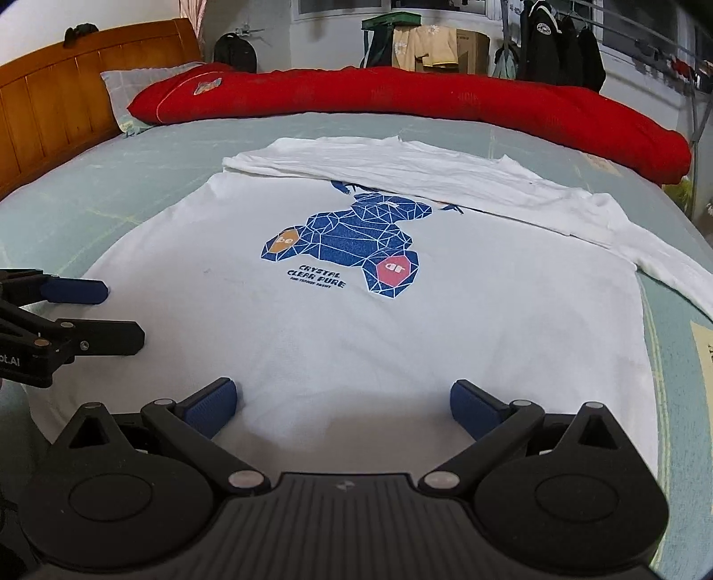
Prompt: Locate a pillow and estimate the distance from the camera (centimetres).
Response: (129, 85), 92.9cm

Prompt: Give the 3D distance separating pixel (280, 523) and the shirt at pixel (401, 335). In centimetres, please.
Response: 12.4cm

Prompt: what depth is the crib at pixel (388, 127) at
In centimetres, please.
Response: I'd need a view that shows the crib, and this one doesn't.

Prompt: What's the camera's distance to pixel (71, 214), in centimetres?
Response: 34.4cm

